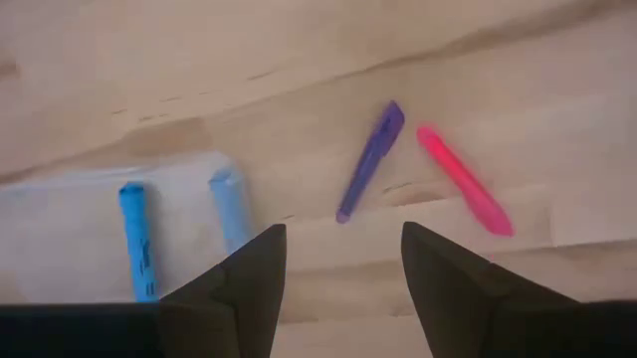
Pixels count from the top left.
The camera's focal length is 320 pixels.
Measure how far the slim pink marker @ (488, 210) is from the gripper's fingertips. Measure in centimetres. 14.0
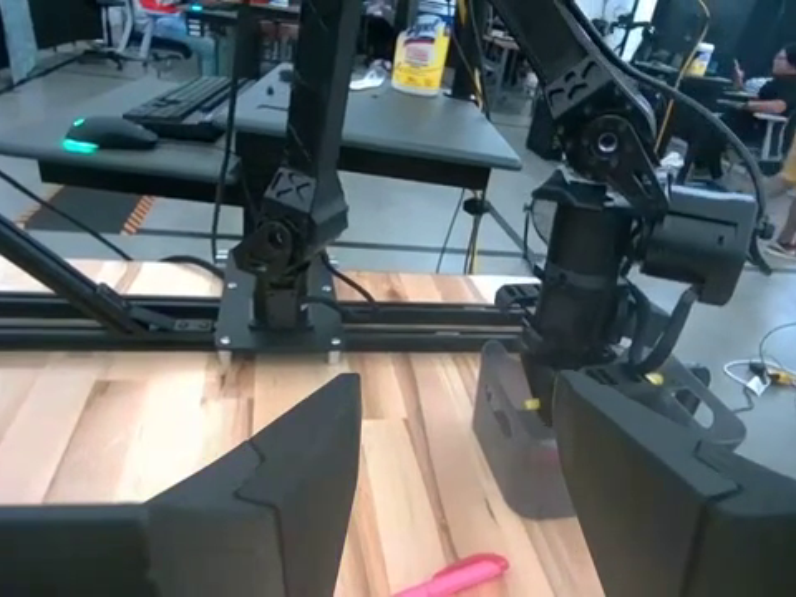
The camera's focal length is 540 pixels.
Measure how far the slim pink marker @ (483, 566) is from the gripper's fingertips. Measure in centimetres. 31.3
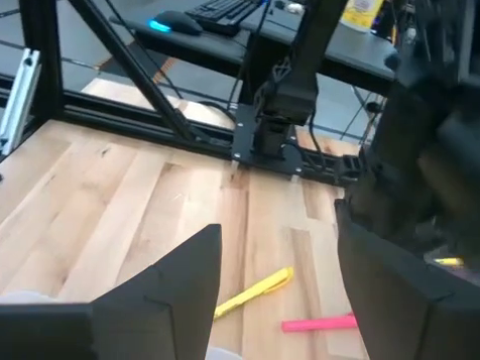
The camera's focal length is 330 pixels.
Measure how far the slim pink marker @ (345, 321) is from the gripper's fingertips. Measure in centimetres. 31.5
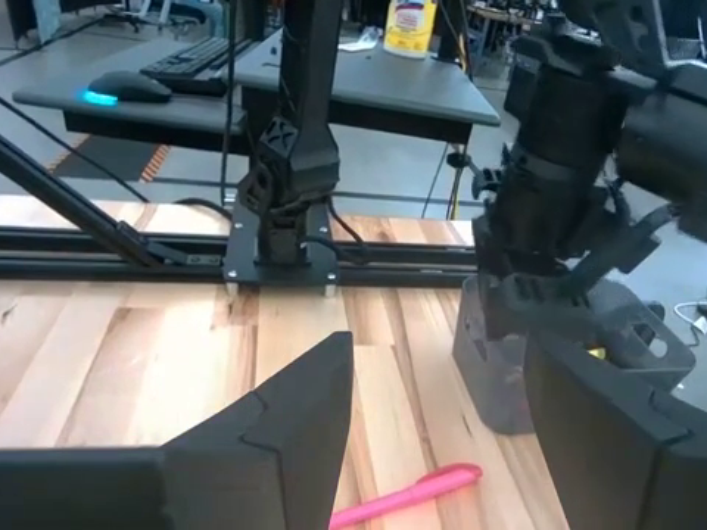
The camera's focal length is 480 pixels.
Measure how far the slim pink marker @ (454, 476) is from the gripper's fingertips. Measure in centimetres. 30.2
